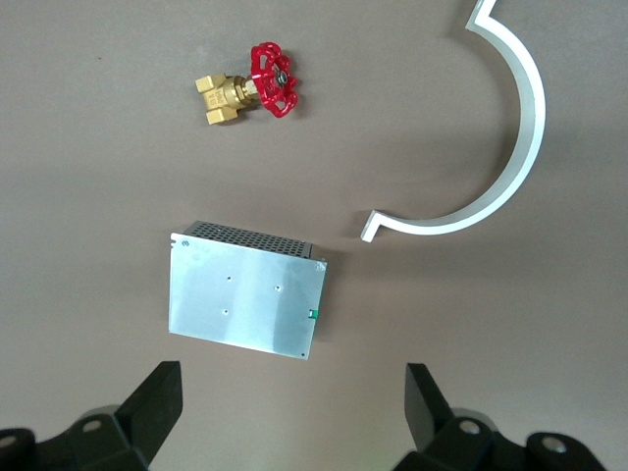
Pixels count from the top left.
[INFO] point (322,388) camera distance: 40 cm
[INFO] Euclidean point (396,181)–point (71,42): 29 cm
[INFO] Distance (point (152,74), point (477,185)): 28 cm
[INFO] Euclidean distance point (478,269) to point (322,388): 20 cm
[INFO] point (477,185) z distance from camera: 32 cm
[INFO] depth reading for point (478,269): 34 cm
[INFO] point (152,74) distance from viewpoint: 31 cm
